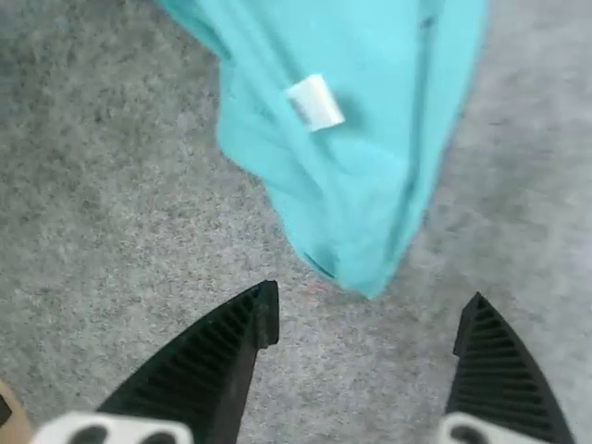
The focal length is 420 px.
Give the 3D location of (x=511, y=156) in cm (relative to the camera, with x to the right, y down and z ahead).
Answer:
(8.6, -2.7, 17.3)

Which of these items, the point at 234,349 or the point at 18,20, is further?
the point at 18,20

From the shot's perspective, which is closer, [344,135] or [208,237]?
[344,135]

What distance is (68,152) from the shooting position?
16.2 cm

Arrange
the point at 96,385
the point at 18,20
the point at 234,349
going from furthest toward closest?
the point at 96,385
the point at 18,20
the point at 234,349

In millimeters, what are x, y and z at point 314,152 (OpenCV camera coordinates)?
(4, -24, 144)

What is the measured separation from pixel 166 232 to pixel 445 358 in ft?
0.486

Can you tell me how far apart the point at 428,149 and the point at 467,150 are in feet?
0.077

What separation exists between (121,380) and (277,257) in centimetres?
10.2

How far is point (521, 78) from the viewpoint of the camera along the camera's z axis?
162 millimetres

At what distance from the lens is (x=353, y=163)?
5.79 inches

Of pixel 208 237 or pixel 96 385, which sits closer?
pixel 208 237

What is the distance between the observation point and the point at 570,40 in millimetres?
159

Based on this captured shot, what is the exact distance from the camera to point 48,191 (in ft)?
0.550

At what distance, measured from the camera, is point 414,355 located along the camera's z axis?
0.208m

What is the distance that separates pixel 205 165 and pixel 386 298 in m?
0.101

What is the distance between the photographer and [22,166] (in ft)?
0.536

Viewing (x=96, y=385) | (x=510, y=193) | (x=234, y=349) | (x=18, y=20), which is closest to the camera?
(x=234, y=349)

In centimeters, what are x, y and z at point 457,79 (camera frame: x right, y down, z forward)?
(5.6, -5.3, 15.3)

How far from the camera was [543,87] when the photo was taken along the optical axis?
164 mm

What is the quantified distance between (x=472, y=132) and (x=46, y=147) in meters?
0.167

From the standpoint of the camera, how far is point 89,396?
0.208 metres

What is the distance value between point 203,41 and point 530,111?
128mm
